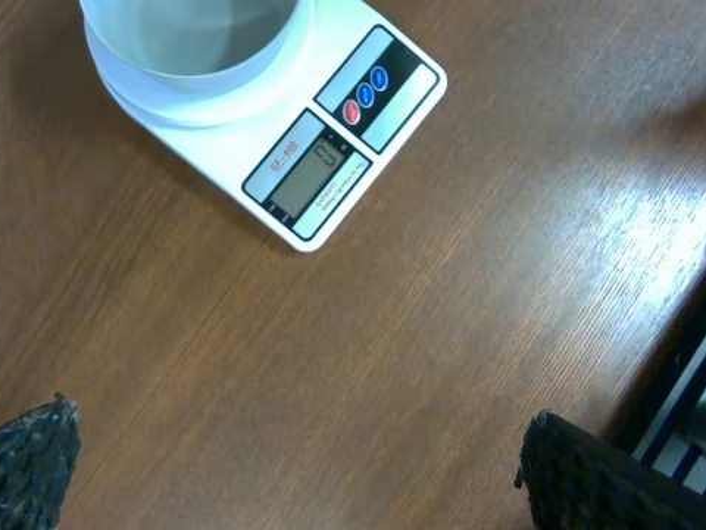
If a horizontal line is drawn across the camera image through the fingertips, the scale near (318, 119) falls above it.
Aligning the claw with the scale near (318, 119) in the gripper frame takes 1 centimeter to the right and 2 centimeters up.
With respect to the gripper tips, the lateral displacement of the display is 1 centimeter to the right.
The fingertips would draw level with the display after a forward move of 23 centimeters.
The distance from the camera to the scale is 30 centimeters.
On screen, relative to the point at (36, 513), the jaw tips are higher.
